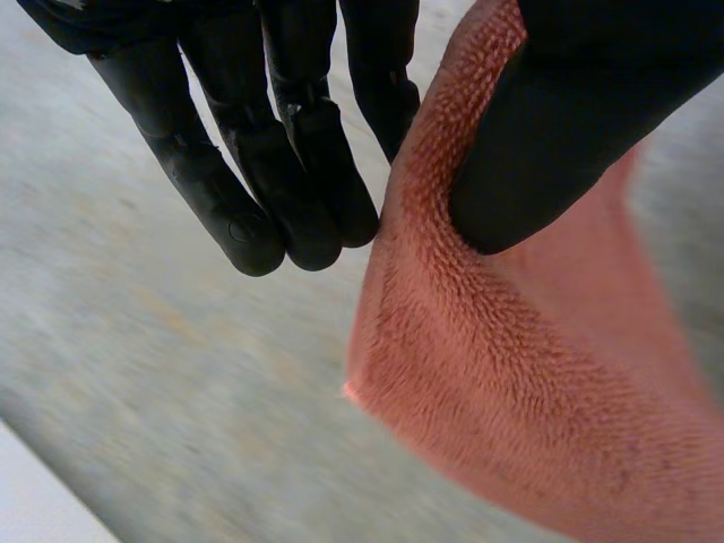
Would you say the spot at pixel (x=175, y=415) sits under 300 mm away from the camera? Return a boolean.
False
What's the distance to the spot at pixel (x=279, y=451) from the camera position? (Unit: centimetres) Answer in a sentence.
The spot at pixel (x=279, y=451) has a depth from the camera of 50.6 cm.
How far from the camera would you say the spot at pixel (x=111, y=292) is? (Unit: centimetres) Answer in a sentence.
The camera is separated from the spot at pixel (x=111, y=292) by 54.0 cm.
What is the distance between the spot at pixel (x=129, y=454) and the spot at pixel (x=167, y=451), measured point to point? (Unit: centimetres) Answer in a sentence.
distance from the spot at pixel (x=129, y=454) to the spot at pixel (x=167, y=451) is roughly 4.6 cm
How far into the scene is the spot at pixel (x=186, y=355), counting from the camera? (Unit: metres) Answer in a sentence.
The spot at pixel (x=186, y=355) has a depth from the camera of 0.525 m.
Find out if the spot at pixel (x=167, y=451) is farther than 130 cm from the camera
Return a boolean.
False
